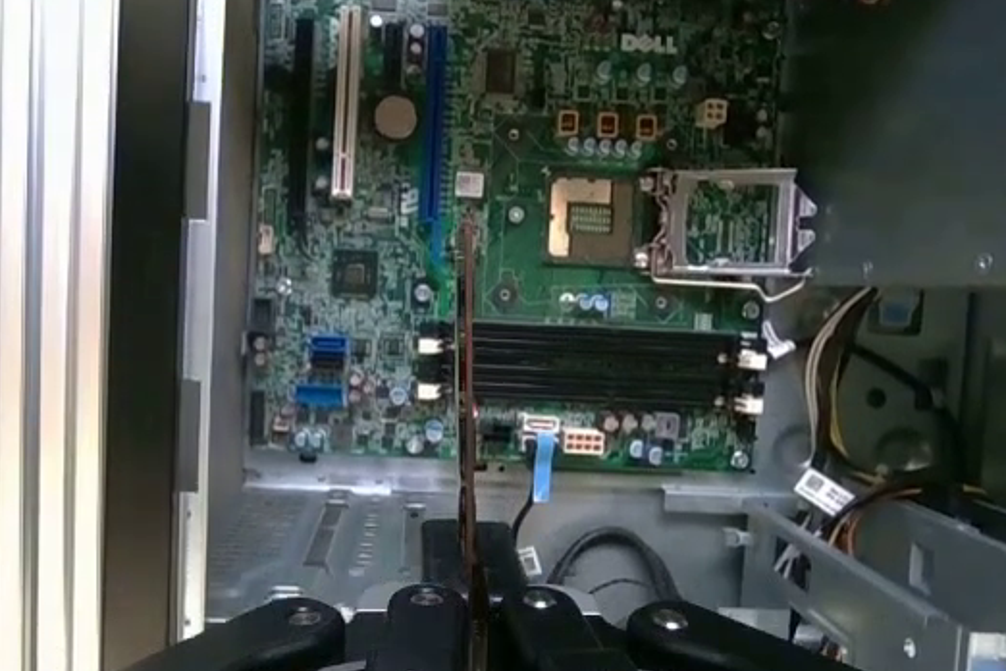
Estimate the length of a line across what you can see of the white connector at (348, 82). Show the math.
Physical span ≈ 8.8 cm
Endpoints: (342, 199), (352, 7)
Apparent span = √((352 - 342)² + (199 - 7)²) = 192 px
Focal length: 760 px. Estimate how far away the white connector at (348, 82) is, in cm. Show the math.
Distance from the camera = focal length × physical span / apparent span = 760 × 8.8 / 192 = 34.8 cm
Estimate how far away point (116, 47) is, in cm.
20.2
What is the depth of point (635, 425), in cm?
35.5
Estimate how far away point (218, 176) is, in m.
0.214
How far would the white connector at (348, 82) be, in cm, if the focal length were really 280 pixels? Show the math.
Distance from the camera = focal length × physical span / apparent span = 280 × 8.8 / 192 = 12.8 cm
